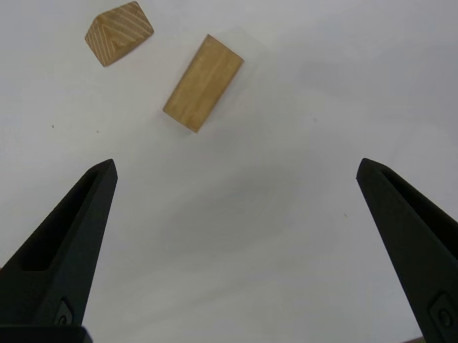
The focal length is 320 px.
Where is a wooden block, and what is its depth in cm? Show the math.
Position in the image: (216, 62)
Endpoints: (179, 121), (226, 47)
Size in the image = √((226 - 179)² + (121 - 47)²) = 88 px
Real size ≈ 5.9 cm
Depth = focal length · real size / size in the image = 320 · 5.9 / 88 = 21.5 cm
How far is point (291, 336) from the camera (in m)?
0.331
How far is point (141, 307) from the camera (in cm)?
32.8
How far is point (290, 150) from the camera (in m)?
0.261
